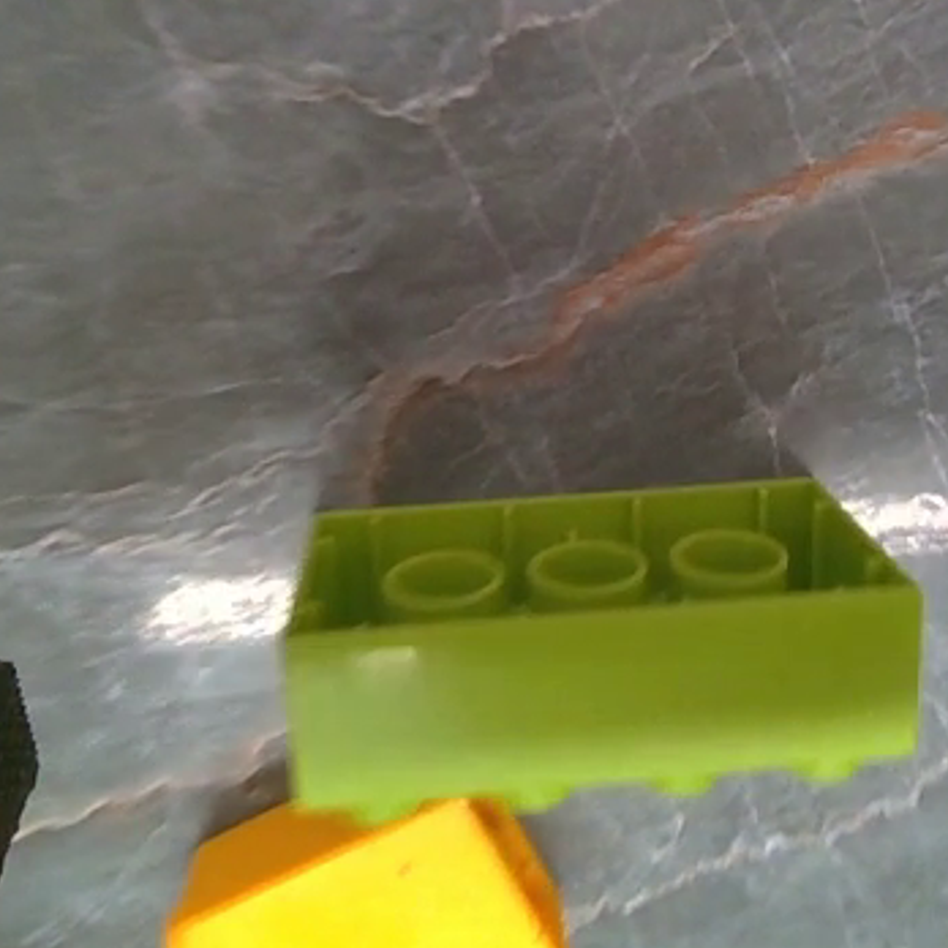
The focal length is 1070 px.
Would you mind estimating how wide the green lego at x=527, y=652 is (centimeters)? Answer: Best guess: 3.1 centimeters.
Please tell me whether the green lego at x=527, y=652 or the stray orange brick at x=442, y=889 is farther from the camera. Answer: The stray orange brick lies farther out.
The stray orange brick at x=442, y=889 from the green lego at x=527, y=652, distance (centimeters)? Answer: I'd say 4.3 centimeters.
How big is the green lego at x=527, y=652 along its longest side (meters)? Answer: Probably 0.063 meters.
